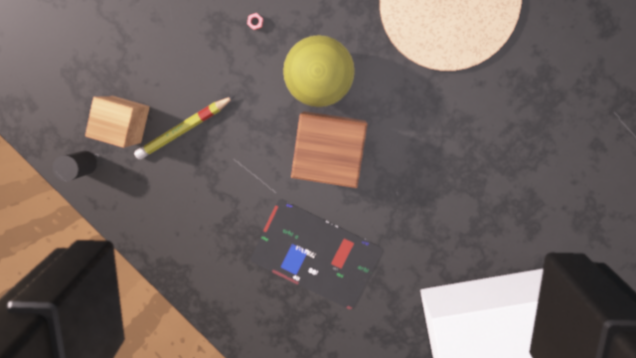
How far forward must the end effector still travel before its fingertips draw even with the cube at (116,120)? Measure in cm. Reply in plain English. Measured along the approach axis, the fingertips are short of the cube at (116,120) by 23cm.
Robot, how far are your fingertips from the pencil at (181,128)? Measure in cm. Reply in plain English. The pencil at (181,128) is located 27cm from the end effector's fingertips.
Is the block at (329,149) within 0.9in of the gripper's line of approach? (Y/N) N
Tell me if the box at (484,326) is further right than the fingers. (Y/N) Y
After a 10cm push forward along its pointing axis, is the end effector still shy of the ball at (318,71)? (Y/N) Y
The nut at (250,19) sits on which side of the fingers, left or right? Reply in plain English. The nut at (250,19) is positioned to the gripper's left.
